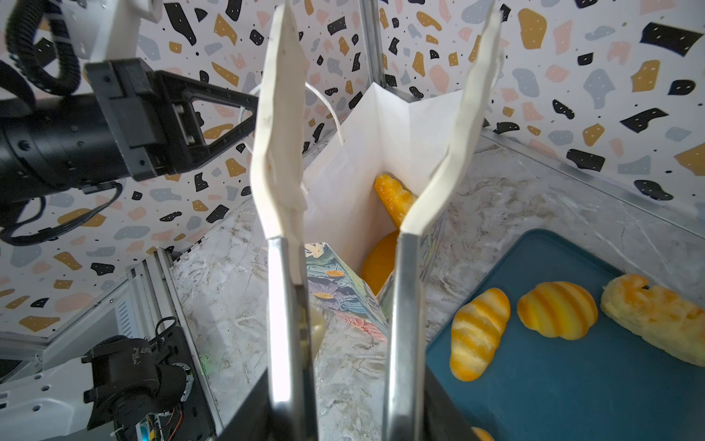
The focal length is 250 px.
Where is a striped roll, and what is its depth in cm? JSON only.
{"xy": [478, 331], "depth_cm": 33.5}
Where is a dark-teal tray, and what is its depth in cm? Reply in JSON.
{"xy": [571, 381], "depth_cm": 31.2}
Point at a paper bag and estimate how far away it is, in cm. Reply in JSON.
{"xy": [355, 182], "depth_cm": 29.9}
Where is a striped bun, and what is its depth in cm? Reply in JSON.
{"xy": [557, 309], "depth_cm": 31.9}
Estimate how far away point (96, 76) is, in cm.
14.6
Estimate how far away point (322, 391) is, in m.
0.38
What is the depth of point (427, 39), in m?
0.53
